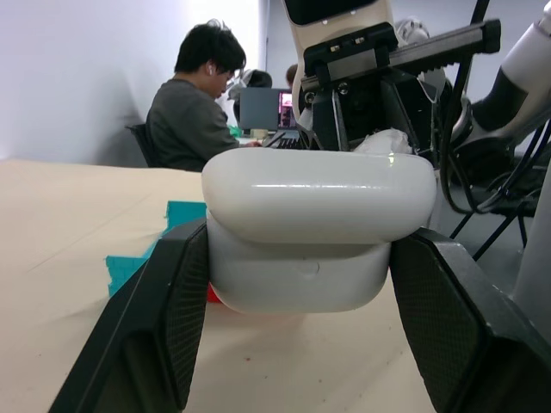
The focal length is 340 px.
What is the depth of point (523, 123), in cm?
29.1
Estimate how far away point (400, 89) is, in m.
0.138
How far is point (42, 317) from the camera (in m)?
0.253
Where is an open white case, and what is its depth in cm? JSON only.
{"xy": [319, 227], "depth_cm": 7.7}
